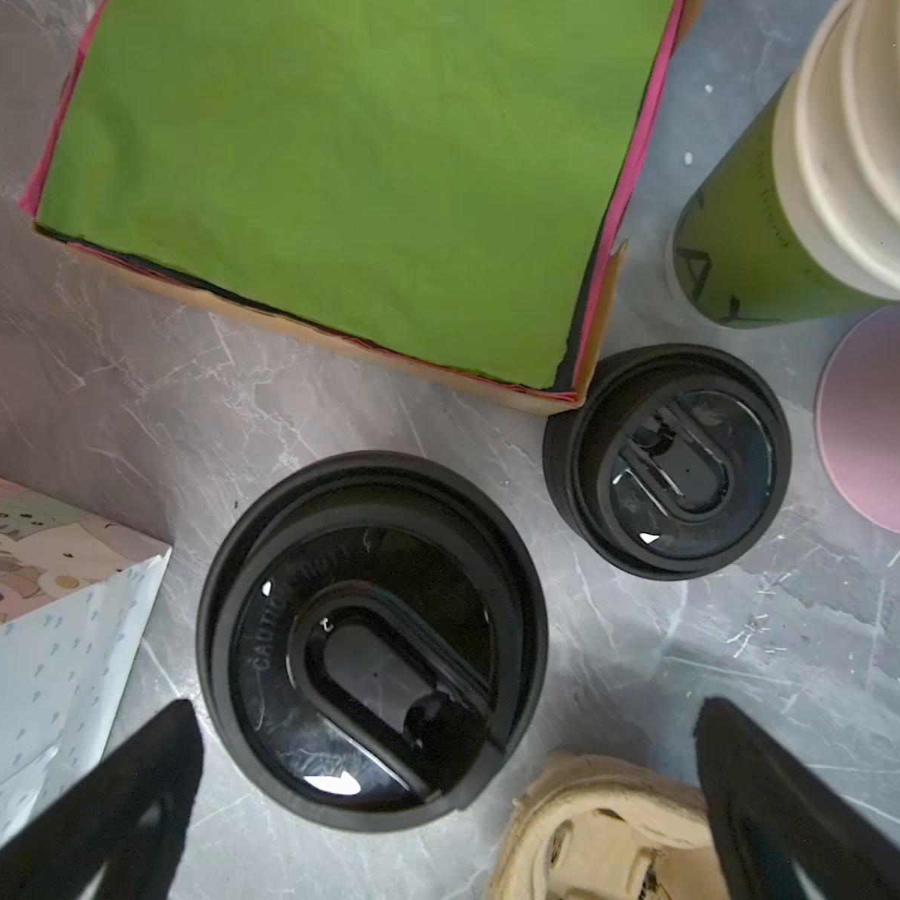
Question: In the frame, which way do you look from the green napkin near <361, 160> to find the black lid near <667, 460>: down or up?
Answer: down

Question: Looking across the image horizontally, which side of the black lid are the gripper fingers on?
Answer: left

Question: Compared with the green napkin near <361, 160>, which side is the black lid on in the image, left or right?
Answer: right

